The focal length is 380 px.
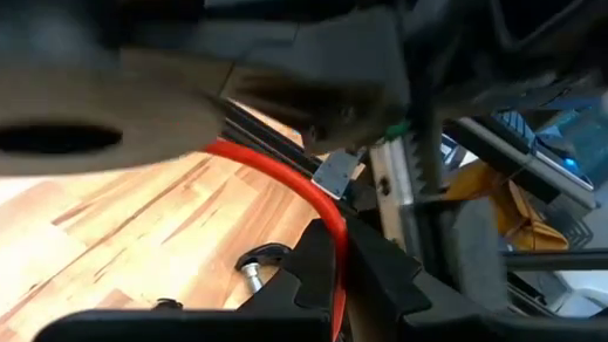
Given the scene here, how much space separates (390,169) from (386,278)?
0.054 m

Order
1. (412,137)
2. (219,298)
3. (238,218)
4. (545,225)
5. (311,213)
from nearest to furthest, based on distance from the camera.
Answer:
(412,137)
(219,298)
(238,218)
(311,213)
(545,225)

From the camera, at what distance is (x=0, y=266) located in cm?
29.2

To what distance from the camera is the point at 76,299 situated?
301mm

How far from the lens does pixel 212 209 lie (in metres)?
0.447

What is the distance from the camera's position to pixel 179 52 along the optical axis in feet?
0.302

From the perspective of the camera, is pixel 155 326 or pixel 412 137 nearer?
pixel 155 326

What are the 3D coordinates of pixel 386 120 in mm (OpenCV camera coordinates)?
(22, -14, 104)

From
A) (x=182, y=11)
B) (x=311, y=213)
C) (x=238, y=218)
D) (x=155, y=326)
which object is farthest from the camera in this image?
(x=311, y=213)

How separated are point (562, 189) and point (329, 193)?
57.4 cm

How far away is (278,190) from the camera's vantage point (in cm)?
53.4

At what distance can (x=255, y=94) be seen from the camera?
114mm

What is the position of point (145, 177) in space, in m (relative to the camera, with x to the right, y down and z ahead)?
(-0.183, 0.007, 0.432)

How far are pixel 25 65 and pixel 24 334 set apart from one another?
28.3cm

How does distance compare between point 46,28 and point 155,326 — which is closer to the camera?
point 155,326

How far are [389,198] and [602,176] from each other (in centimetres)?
346.3

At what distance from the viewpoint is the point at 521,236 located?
1.149 meters

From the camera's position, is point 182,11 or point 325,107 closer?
point 182,11

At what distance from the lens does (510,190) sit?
121.8 centimetres

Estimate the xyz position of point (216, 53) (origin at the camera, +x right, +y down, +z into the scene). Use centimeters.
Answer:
(-2.2, -3.0, 9.5)

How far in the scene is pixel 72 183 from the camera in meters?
0.379

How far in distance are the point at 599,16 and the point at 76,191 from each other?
0.418 meters

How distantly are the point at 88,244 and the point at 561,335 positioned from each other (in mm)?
381
